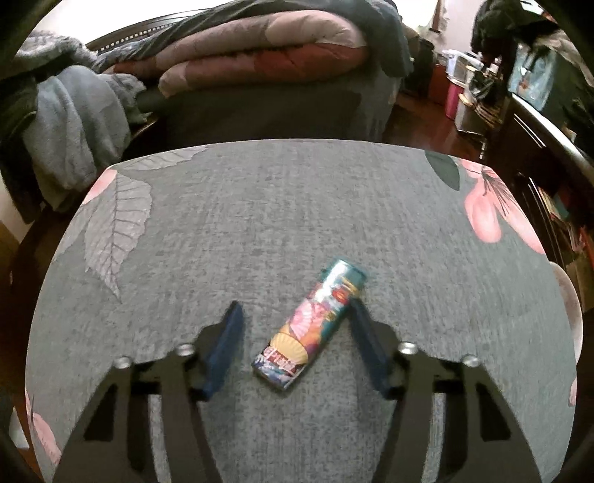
<question>Can you estimate how wide the wrapper at pixel column 310, row 329 actually is?</question>
<answer>about 23mm</answer>
<question>Could you estimate how far the wrapper at pixel column 310, row 329 is from the camera?</question>
<answer>about 109mm</answer>
